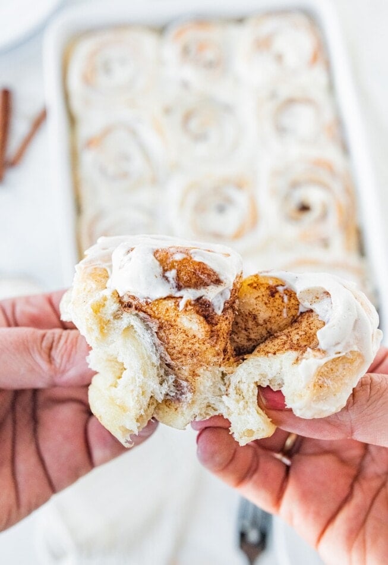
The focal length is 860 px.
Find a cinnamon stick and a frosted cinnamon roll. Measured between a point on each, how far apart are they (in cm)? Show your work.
Cinnamon stick: pixel (27, 138), depth ≈ 59.4 cm
Frosted cinnamon roll: pixel (213, 336), depth ≈ 32.0 cm
Difference across the image ≈ 17.0 cm
Depth difference = 59.4 - 32.0 = 27.4 cm
Total distance = √(difference across the image² + depth difference²) = √(17.0² + 27.4²) = 32.2 cm
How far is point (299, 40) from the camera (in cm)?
60.3
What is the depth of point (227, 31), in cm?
61.7
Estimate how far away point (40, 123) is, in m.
0.60
